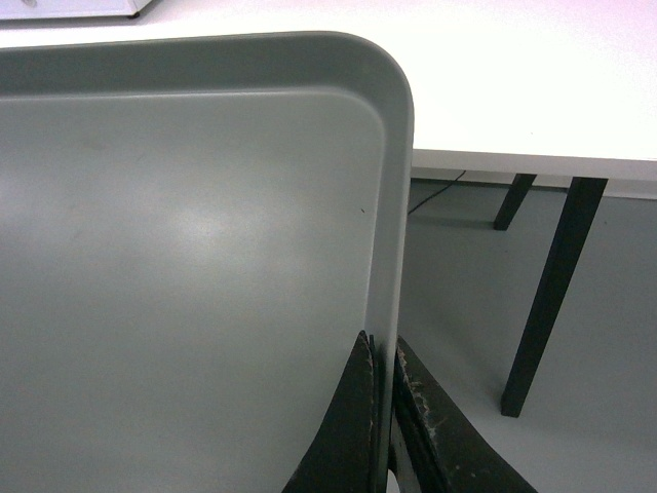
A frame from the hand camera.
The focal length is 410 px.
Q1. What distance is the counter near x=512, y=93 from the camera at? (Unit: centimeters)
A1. about 39.1 cm

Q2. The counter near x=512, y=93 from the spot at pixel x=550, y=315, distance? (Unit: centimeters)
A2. about 48.1 cm

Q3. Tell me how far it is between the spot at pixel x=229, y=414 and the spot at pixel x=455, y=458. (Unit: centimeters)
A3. about 6.2 cm

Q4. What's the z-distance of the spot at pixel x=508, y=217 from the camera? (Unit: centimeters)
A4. about 117.0 cm

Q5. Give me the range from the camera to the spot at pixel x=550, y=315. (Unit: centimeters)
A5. about 73.1 cm

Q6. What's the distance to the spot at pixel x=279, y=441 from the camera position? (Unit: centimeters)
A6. about 10.0 cm

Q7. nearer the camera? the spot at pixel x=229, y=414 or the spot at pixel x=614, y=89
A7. the spot at pixel x=229, y=414

